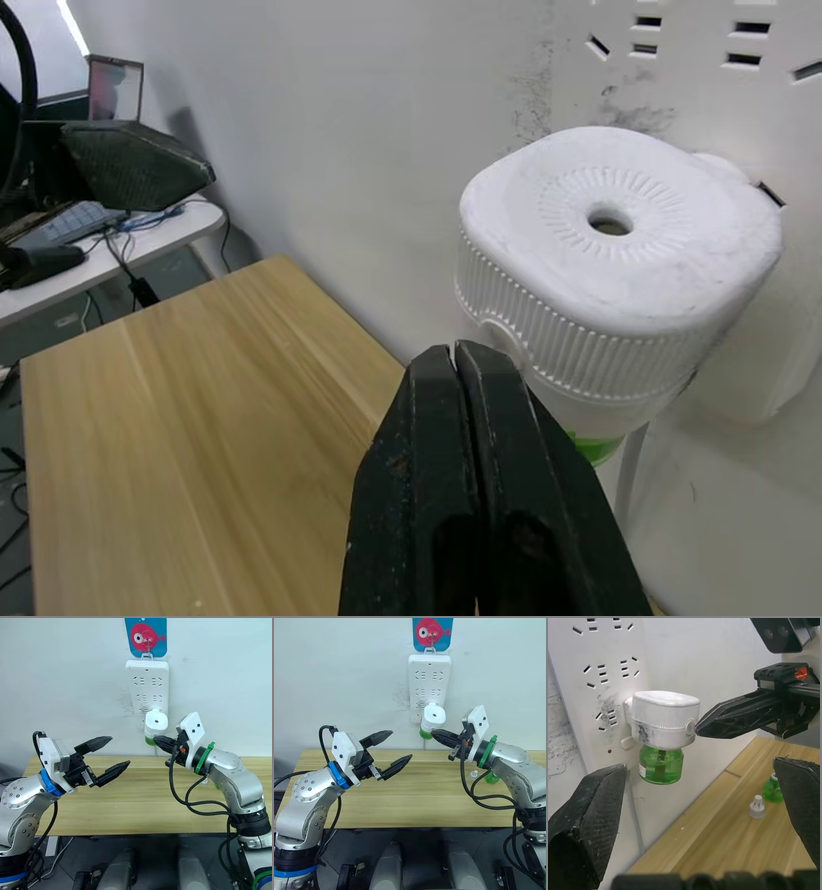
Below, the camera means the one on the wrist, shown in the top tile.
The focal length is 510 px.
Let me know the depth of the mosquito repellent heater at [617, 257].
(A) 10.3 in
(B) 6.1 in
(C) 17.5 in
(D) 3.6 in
D
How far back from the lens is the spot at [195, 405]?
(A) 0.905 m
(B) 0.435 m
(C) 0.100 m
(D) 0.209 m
B
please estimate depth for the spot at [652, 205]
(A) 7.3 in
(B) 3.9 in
B
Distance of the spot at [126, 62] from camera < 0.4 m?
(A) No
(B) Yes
A
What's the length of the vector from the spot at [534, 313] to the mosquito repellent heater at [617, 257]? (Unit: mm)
19 mm
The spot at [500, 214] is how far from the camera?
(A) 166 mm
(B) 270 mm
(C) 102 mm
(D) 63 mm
C
